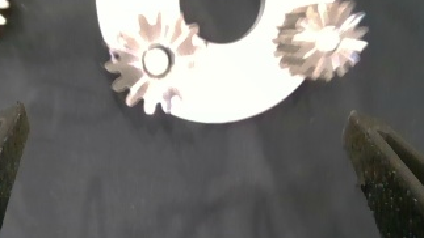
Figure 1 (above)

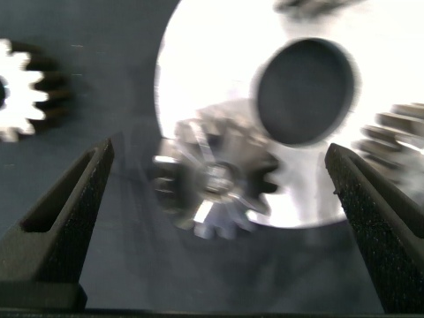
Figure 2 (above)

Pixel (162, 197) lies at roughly four inches from the camera.
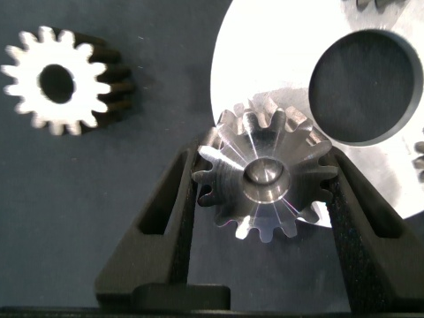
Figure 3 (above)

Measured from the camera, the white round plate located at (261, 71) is five inches away.
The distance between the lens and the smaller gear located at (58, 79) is five inches.
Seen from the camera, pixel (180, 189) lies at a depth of four inches.
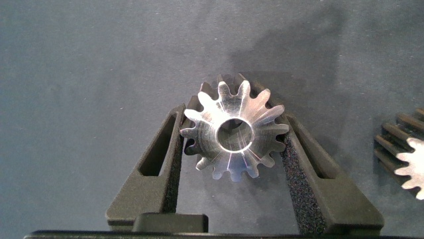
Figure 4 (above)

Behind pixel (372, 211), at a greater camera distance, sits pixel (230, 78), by three inches.
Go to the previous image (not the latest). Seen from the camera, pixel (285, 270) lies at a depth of six inches.
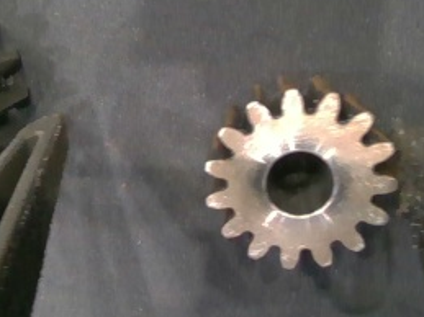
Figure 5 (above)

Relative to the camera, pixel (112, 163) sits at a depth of six inches.
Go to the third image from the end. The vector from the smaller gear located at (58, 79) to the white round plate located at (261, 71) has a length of three inches.
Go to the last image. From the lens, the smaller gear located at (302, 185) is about five inches away.
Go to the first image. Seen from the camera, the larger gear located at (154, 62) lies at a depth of eight inches.
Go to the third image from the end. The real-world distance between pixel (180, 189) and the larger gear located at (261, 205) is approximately one inch.
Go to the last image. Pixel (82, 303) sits six inches from the camera.
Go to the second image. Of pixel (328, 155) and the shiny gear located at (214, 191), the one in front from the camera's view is the shiny gear located at (214, 191).
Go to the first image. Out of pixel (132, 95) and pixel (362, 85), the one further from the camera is pixel (362, 85).
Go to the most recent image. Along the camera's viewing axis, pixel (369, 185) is five inches out.
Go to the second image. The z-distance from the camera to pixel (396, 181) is five inches.
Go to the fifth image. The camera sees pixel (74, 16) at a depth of five inches.
